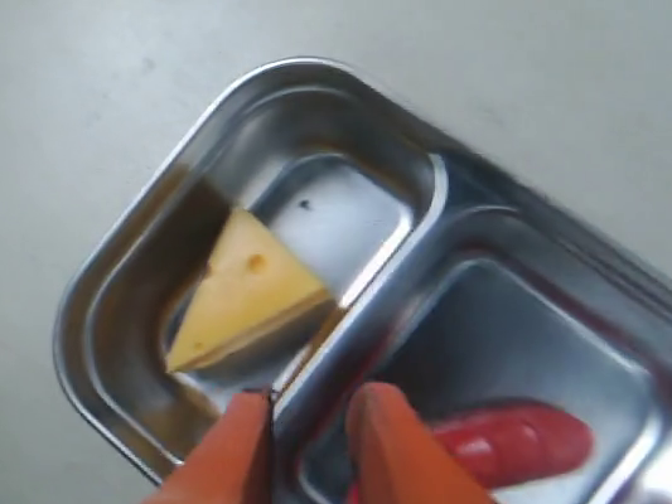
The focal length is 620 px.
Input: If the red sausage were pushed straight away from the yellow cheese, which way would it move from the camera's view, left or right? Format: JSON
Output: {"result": "right"}
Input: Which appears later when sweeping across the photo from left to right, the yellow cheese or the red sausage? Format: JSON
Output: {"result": "the red sausage"}
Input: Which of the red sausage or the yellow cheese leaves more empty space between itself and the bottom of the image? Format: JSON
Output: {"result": "the yellow cheese"}
